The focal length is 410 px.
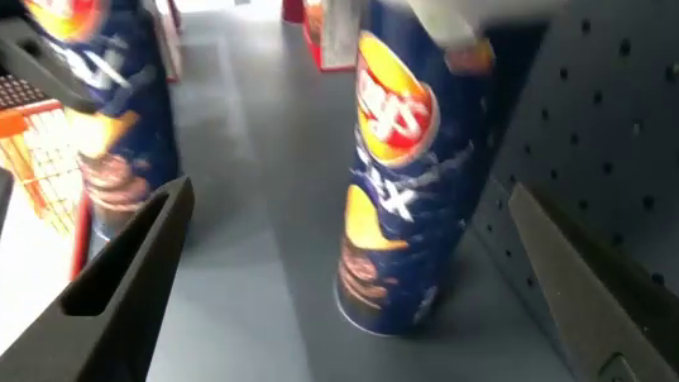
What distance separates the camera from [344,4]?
44.3 centimetres

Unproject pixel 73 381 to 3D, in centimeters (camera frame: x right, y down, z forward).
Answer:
(-4.2, 3.0, 6.2)

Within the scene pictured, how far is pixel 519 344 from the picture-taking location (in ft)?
0.88

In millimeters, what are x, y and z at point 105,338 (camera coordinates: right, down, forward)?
(-41, 26, 71)

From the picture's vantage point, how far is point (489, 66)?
0.445ft

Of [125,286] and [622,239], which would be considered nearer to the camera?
[125,286]

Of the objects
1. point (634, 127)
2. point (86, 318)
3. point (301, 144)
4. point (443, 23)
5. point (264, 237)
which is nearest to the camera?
point (86, 318)

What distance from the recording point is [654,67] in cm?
18.3

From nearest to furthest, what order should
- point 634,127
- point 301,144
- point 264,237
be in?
point 634,127, point 264,237, point 301,144

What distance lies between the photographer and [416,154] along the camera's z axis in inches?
6.40

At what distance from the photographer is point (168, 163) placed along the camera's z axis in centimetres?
25.3

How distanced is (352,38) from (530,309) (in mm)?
336

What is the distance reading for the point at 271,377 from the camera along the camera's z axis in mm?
247

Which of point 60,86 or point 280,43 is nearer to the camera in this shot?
point 60,86

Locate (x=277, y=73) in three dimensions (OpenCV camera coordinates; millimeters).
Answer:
(-76, -141, 501)

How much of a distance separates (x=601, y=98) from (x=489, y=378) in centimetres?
17.0

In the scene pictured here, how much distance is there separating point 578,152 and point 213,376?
0.25 metres

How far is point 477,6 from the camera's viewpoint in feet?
0.40

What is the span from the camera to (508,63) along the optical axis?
0.14 m

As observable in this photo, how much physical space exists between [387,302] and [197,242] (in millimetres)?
162

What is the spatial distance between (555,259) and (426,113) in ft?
0.23

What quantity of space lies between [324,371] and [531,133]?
19.5cm

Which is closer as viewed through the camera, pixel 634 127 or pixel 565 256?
pixel 565 256
